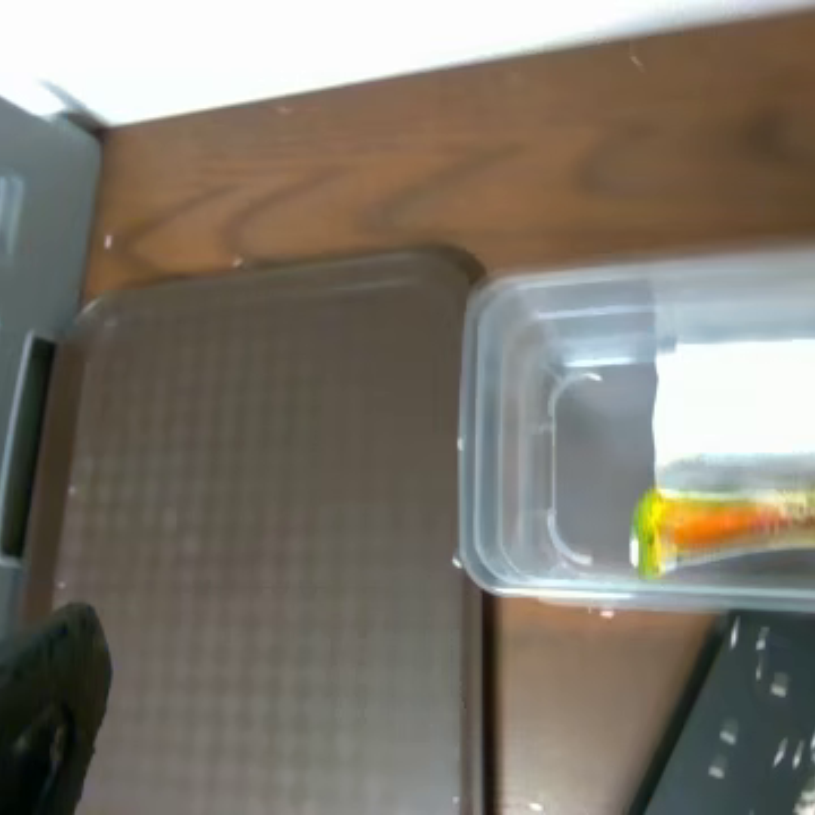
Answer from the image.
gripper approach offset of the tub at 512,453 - 0.23 meters
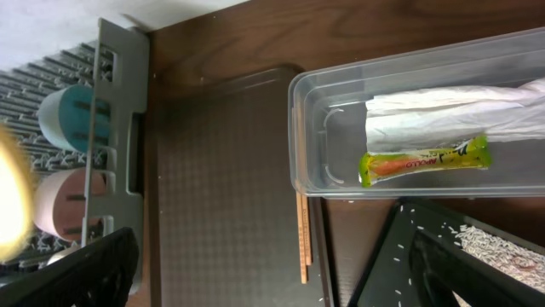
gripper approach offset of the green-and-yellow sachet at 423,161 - 0.20 meters
